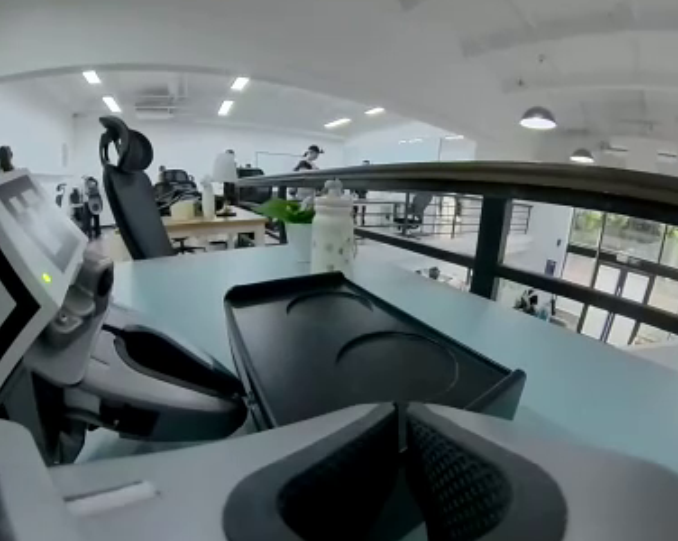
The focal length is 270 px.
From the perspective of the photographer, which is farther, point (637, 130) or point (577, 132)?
point (577, 132)

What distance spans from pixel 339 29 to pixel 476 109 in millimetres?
2987

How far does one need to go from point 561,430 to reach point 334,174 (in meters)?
1.103

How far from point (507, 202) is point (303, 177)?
1072 mm

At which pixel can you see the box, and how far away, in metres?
[361,339], 0.214 metres

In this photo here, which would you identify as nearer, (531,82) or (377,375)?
(377,375)

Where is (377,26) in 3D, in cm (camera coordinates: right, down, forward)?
(35.2, -318.8, 284.2)

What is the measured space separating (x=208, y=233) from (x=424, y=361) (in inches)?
63.01

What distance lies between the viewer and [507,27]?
8.605 feet

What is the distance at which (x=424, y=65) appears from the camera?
3402 mm

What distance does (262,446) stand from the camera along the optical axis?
0.073 meters

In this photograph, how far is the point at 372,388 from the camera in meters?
0.156

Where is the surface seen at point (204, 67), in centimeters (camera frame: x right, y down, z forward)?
(-152.6, -212.2, 248.6)

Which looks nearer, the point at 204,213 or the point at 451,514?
the point at 451,514

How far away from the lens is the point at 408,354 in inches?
7.39

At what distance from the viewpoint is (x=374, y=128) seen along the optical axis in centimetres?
532.7

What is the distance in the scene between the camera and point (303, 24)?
259.3 cm

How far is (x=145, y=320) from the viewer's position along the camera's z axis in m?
0.191
